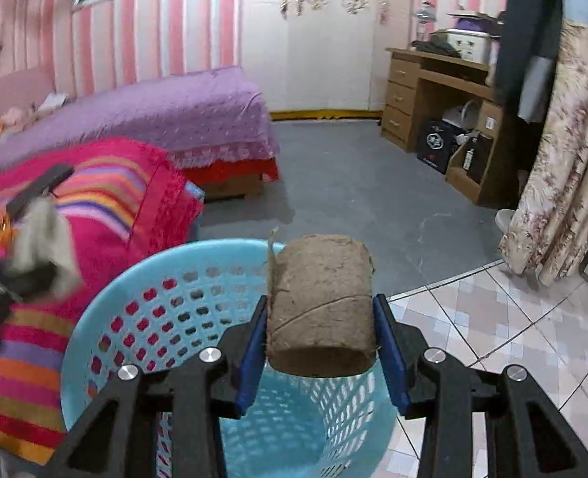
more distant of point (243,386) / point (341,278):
point (341,278)
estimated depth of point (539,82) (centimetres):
66
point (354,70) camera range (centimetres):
223
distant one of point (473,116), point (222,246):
point (473,116)
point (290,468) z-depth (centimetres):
26
